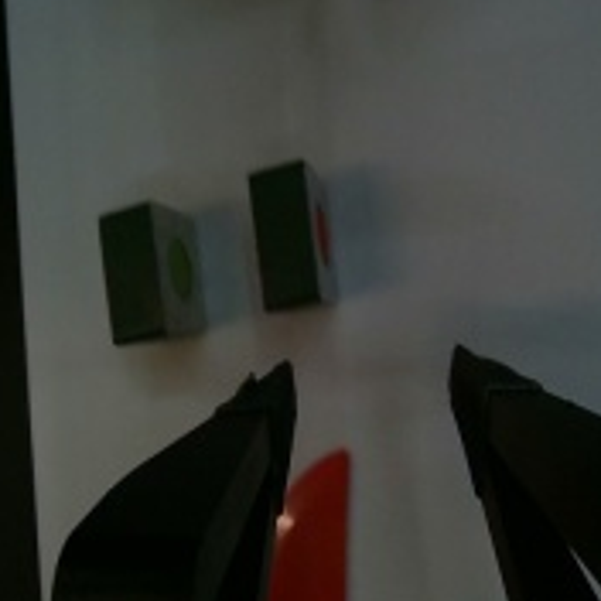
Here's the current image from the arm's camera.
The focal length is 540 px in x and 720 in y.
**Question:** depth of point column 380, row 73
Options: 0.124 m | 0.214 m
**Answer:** 0.214 m

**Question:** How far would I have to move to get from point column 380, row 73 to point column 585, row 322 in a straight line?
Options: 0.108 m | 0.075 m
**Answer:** 0.108 m

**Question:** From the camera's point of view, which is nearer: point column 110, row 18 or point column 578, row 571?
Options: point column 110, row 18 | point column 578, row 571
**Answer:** point column 578, row 571

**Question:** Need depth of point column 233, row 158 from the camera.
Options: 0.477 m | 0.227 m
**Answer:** 0.227 m

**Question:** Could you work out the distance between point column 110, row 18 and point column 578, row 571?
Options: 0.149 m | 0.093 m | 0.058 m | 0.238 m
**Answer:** 0.238 m

